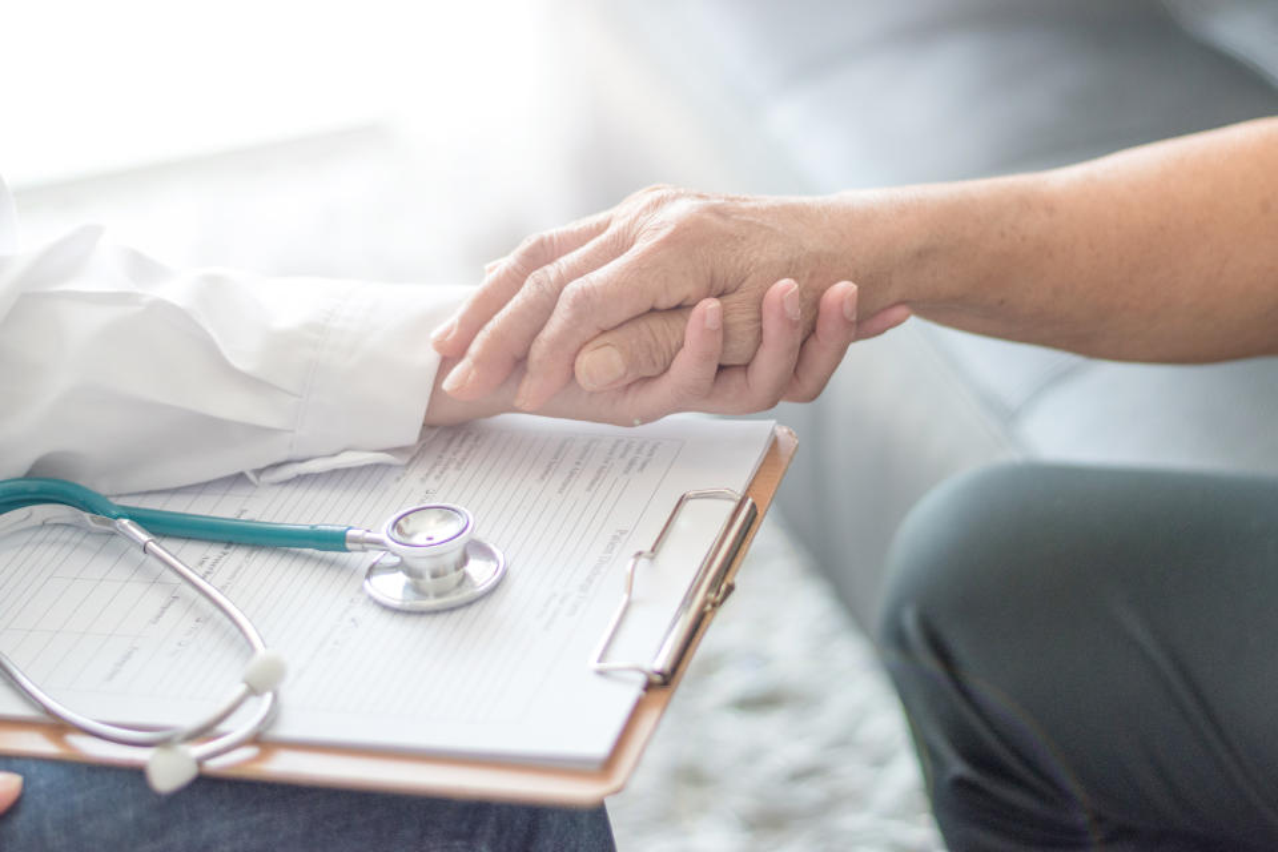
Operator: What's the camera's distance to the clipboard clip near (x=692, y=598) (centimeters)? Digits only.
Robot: 70.7
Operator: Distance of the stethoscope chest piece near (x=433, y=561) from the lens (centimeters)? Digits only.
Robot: 71.0
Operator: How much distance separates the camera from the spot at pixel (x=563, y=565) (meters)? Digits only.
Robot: 0.735
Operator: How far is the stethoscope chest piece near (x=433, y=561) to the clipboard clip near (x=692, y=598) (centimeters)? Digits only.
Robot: 10.1
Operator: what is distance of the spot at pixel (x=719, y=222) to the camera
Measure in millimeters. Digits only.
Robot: 845
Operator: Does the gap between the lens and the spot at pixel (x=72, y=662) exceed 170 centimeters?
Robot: no
